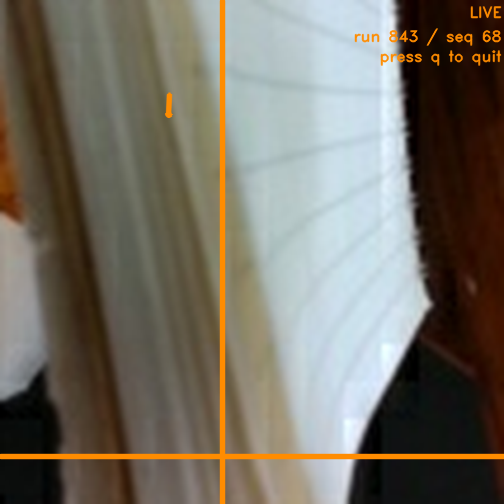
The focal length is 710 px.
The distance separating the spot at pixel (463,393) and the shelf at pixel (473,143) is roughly 35.9 cm.
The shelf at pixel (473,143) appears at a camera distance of 27.1 cm.
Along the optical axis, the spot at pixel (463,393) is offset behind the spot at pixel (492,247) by 31.4 cm.
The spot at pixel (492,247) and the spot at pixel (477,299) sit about 3.6 cm from each other.
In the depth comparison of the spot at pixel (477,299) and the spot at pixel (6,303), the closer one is the spot at pixel (477,299).
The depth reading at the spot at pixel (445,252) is 33.6 cm.
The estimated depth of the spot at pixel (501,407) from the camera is 29.0 cm.
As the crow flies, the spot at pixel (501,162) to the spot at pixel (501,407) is 10.7 cm.
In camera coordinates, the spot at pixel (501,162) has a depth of 24.3 cm.
